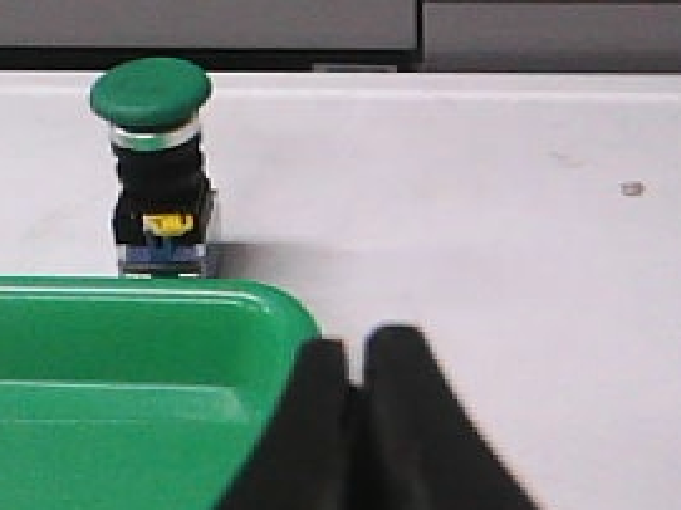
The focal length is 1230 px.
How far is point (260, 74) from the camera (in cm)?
56.2
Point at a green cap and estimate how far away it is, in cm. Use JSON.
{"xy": [147, 94], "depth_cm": 38.9}
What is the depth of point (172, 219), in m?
0.40
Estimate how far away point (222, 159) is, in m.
0.50
